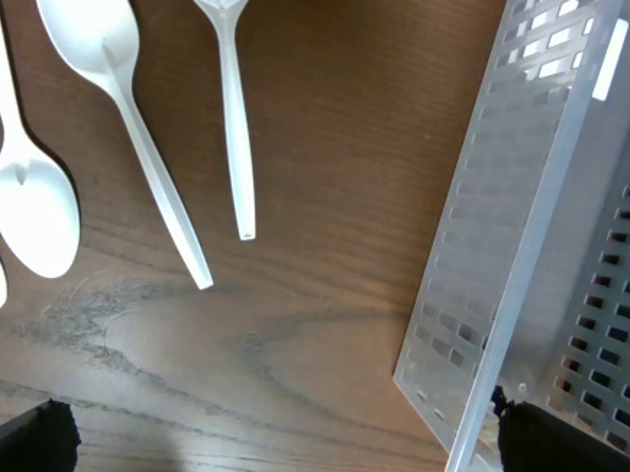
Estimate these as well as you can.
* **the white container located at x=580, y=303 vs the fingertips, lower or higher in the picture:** higher
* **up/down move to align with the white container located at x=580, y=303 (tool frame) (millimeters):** 78 down
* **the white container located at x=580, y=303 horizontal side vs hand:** right
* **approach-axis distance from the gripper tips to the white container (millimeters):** 178
